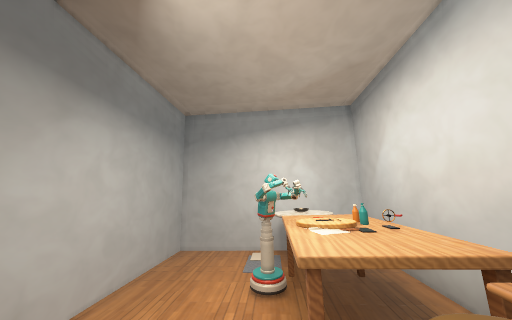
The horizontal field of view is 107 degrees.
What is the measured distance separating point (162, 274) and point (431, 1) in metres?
4.182

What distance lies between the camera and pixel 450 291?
1.773 m

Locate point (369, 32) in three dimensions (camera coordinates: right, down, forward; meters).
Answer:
(1.225, -1.376, 2.057)

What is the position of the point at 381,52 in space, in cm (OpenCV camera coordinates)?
(155.5, -133.2, 236.1)

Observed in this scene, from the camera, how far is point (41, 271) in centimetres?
146.3

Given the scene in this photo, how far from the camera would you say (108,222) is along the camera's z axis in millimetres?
2073

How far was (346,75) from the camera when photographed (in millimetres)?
2810

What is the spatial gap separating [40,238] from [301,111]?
3.854 meters

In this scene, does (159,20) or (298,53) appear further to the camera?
(298,53)

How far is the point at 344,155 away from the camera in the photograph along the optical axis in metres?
3.628

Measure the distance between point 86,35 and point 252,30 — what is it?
1669 millimetres

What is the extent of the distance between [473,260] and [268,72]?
103.00 inches

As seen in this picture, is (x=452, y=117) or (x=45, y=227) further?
(x=452, y=117)

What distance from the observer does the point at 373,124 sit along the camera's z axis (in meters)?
2.971

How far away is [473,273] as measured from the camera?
5.113 feet

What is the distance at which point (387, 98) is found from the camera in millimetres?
2592

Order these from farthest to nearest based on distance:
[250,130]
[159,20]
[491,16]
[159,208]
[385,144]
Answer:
[250,130] → [159,208] → [385,144] → [159,20] → [491,16]

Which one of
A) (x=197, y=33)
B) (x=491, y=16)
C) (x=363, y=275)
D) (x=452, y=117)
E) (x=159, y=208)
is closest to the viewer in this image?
(x=491, y=16)

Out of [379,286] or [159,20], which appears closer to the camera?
[159,20]

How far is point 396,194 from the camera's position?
2.489 metres

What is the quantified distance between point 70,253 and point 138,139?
143.7 centimetres

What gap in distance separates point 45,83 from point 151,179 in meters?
1.591

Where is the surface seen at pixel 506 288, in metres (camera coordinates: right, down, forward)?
(0.903, 0.463, 0.687)
